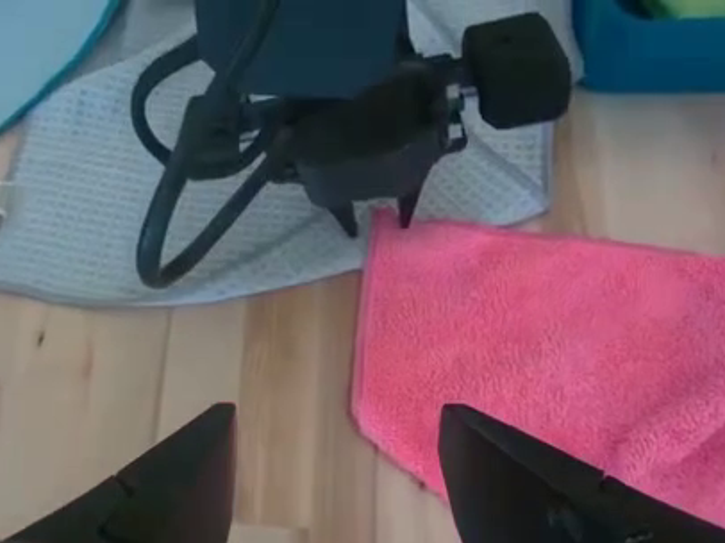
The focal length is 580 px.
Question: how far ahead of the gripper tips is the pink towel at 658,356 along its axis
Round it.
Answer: 8 inches

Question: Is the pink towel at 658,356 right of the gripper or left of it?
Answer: right

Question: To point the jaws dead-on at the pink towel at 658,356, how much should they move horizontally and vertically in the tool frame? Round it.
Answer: right: 8 inches and down: 3 inches

